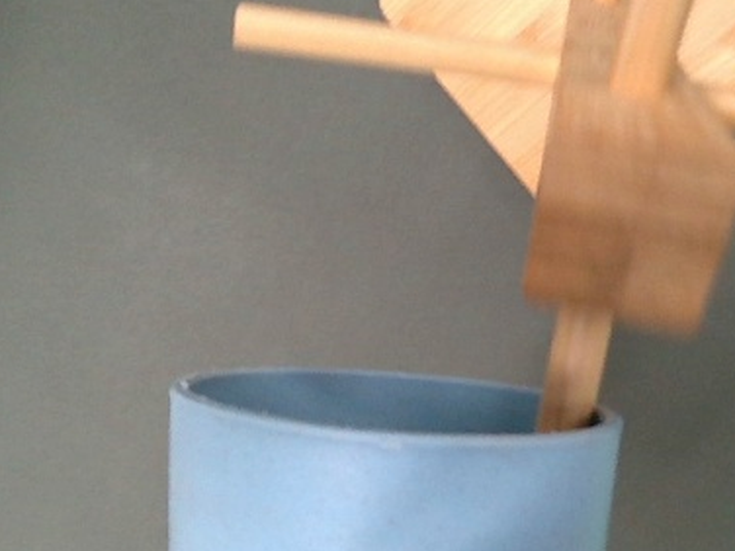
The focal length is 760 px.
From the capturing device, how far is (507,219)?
0.457 meters

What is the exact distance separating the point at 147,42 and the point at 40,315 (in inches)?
8.79

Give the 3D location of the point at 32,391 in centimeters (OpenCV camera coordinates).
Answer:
(-26.0, 9.1, 60.1)

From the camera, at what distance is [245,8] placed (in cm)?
43.2

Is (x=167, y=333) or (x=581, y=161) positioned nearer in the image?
(x=581, y=161)

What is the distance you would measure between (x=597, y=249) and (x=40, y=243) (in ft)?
1.643

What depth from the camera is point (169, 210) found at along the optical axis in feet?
1.669

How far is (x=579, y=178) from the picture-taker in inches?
4.38

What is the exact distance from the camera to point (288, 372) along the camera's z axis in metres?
0.175

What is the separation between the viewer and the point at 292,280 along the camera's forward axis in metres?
0.509

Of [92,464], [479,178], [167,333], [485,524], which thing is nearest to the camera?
[485,524]

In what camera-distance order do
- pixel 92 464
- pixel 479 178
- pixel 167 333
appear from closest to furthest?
pixel 479 178
pixel 167 333
pixel 92 464

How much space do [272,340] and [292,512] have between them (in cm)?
43.5

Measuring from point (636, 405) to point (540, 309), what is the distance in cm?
9.4

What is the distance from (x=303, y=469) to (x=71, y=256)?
1.587ft

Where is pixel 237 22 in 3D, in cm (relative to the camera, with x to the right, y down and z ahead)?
(-7.0, -13.8, 43.5)

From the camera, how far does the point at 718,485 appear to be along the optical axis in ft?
1.631

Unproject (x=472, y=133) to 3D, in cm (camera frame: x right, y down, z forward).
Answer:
(6.1, -8.1, 44.2)

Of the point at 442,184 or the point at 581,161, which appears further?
the point at 442,184

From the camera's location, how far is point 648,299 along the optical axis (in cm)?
11.5

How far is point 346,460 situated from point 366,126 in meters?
0.375

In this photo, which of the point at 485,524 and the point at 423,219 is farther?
the point at 423,219

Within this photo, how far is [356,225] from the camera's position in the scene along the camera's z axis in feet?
1.582
